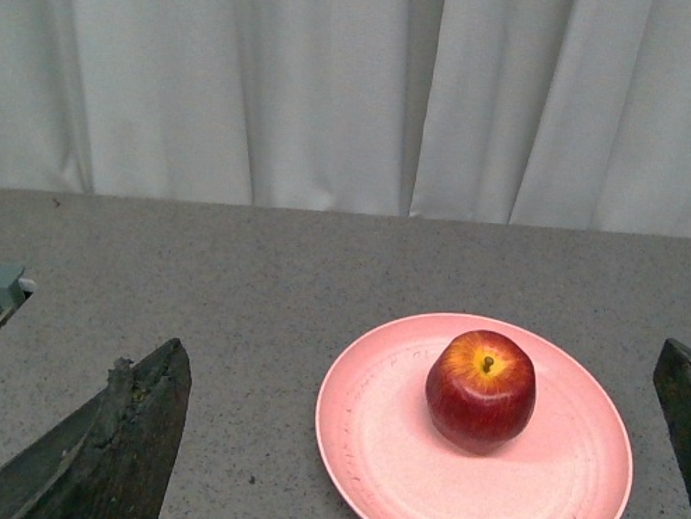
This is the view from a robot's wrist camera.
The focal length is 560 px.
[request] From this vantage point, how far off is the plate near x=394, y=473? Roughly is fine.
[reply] 395 mm
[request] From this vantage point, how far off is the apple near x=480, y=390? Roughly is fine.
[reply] 377 mm
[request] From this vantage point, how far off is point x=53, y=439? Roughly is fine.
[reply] 73 mm
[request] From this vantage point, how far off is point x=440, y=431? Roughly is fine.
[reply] 401 mm
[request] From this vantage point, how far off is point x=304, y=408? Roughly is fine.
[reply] 451 mm
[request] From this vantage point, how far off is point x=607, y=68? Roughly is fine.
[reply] 575 mm
